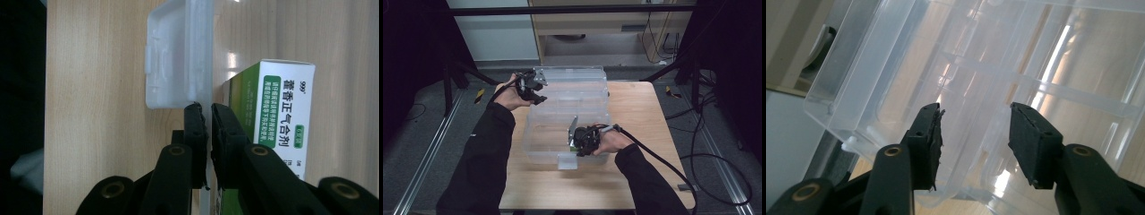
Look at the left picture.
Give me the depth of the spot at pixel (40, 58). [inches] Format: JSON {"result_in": 9.8}
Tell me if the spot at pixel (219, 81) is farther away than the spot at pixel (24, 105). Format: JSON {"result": false}
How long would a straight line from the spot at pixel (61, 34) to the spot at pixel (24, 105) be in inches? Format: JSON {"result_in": 5.1}
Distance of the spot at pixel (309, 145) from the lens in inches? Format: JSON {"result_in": 7.5}
